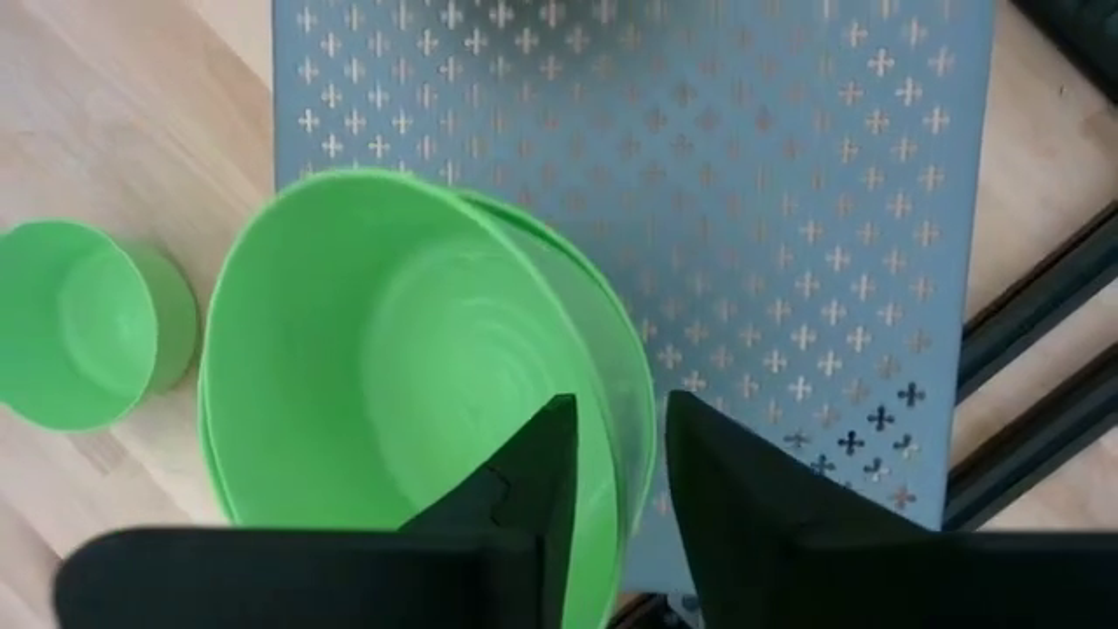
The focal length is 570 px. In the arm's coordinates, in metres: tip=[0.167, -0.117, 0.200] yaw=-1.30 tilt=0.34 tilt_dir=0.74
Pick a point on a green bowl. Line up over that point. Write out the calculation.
Green bowl: at (98, 315)
Going straight down, the gripper lands at: (634, 365)
Error right in the image ≈ -0.348 m
Error up in the image ≈ 0.003 m
Image right, in the arm's axes = (cos(yaw), sin(yaw)) = (cos(-1.30), sin(-1.30)) = (0.267, -0.964)
Image up, in the arm's axes = (-sin(yaw), cos(yaw)) = (0.964, 0.267)
Move = error right × image right + error up × image up = -0.348 × (0.267, -0.964) + 0.003 × (0.964, 0.267) = (-0.090, 0.336) m
Target = tip + move = (0.167, -0.117) + (-0.090, 0.336) = (0.077, 0.219) m
Length of the move = √((-0.090)² + 0.336²) = 0.348 m
Lined up to begin with (within 0.02 m)? 0.348 ≥ 0.02, so no
